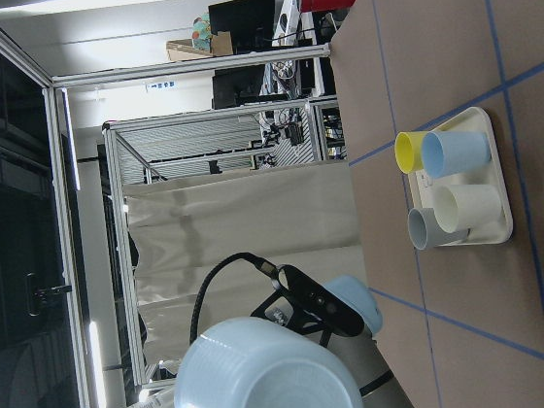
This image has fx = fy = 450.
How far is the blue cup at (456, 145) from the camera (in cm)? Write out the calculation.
True span ≈ 6.6 cm
Endpoints: (456, 131), (456, 173)
Span in the image = 173 - 131 = 42 px
Distance = focal length × true span / span in the image = 450 × 6.6 / 42 = 70.7 cm
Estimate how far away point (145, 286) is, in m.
1.96
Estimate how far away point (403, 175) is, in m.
1.04
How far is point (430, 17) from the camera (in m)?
0.82
